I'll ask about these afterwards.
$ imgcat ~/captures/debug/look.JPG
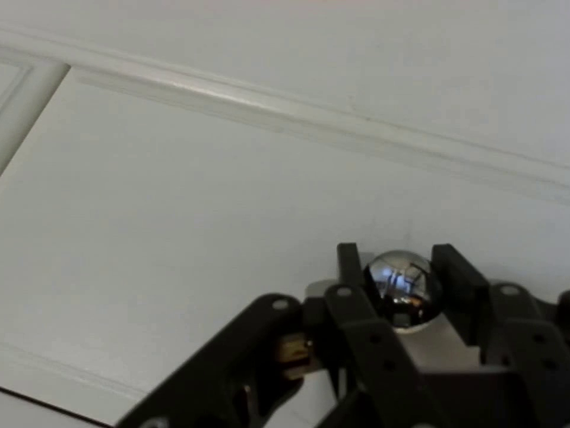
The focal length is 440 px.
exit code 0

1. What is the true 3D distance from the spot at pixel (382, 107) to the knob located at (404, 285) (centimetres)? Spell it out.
ten centimetres
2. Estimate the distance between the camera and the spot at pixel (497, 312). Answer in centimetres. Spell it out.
eleven centimetres
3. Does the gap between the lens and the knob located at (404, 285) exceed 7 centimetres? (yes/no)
yes
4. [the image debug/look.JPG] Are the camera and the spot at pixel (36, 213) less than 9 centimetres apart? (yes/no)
no
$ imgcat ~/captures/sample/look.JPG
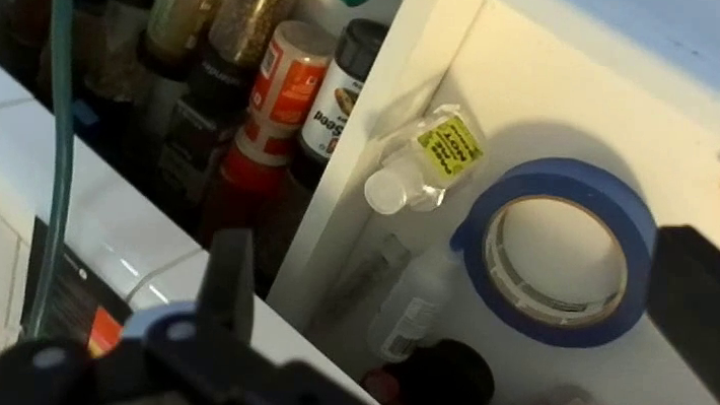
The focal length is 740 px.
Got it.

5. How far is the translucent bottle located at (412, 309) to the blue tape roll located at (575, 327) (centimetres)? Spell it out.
ten centimetres
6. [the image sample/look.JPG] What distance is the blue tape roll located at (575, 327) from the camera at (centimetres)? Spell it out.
forty-three centimetres
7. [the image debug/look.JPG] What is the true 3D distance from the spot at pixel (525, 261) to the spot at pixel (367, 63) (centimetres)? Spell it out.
thirteen centimetres
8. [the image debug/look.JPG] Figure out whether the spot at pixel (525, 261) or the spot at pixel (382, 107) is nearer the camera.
the spot at pixel (525, 261)
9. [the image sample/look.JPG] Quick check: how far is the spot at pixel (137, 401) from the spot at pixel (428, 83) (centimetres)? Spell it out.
thirty-four centimetres
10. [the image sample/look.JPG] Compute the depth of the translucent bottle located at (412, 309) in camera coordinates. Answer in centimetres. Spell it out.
forty-eight centimetres
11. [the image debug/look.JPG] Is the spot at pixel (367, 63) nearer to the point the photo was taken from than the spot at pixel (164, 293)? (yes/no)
no
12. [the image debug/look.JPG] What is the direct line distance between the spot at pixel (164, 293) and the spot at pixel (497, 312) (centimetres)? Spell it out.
fourteen centimetres
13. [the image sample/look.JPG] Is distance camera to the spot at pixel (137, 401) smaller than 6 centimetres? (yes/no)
no
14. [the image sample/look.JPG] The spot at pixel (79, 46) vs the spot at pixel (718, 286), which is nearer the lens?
the spot at pixel (718, 286)
